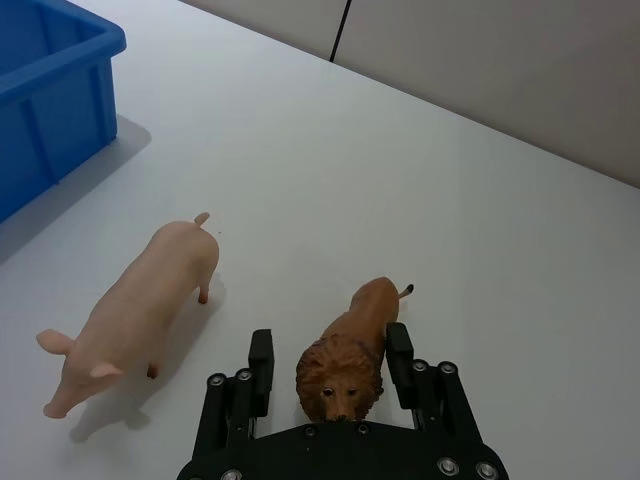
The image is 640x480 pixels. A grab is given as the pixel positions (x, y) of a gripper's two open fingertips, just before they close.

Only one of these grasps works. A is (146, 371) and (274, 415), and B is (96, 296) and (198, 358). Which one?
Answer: B

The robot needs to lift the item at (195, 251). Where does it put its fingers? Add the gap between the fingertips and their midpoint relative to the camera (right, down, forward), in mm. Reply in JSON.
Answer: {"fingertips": [[85, 287], [227, 341]], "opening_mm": 70, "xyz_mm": [-74, 34, 180]}

